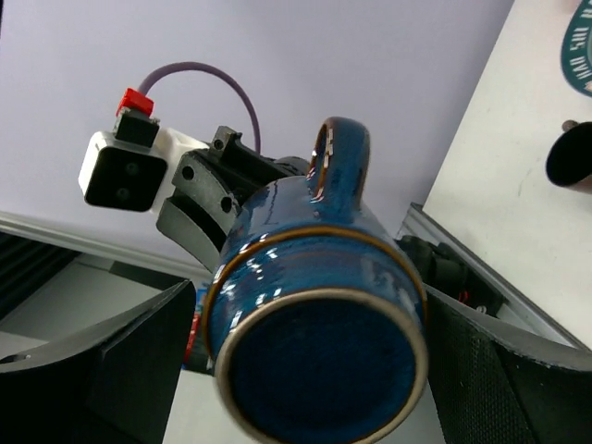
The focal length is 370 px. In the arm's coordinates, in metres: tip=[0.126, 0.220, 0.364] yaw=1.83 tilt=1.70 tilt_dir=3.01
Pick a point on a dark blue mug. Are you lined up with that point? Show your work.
Dark blue mug: at (313, 318)
Going straight down, the gripper lands: right of the image
Error right in the image ≈ 0.031 m (as if seen from straight overhead; perspective puts the point's pixel left of the landing spot)
Error up in the image ≈ -0.065 m
Image right, in the arm's axes = (cos(yaw), sin(yaw)) = (cos(1.83), sin(1.83)) = (-0.256, 0.967)
Image up, in the arm's axes = (-sin(yaw), cos(yaw)) = (-0.967, -0.256)
Move = error right * image right + error up * image up = 0.031 * (-0.256, 0.967) + (-0.065) * (-0.967, -0.256) = (0.055, 0.047) m
Goal = tip + move = (0.126, 0.220) + (0.055, 0.047) = (0.181, 0.267) m
Length of the move = sqrt(0.055^2 + 0.047^2) = 0.072 m
Lined up (within 0.02 m)? 0.072 >= 0.02, so no
